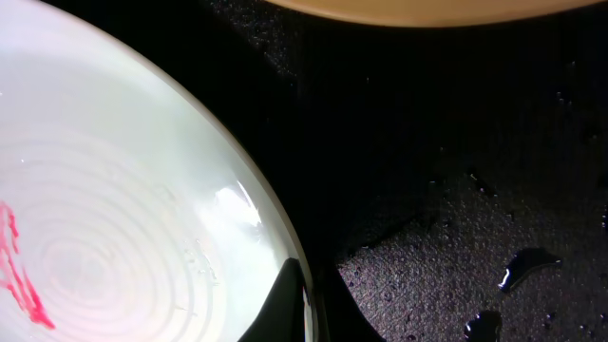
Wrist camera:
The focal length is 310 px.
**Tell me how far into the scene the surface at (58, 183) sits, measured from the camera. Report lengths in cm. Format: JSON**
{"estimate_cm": 10.4}

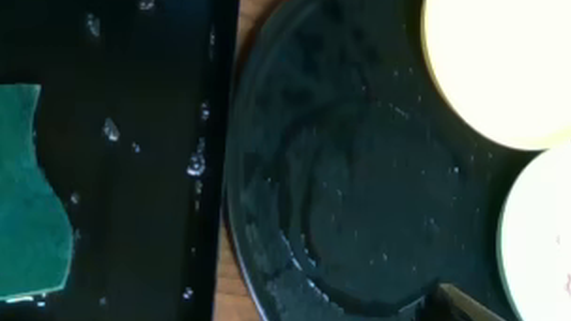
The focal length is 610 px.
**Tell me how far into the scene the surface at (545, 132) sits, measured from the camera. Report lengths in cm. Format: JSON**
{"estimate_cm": 50.9}

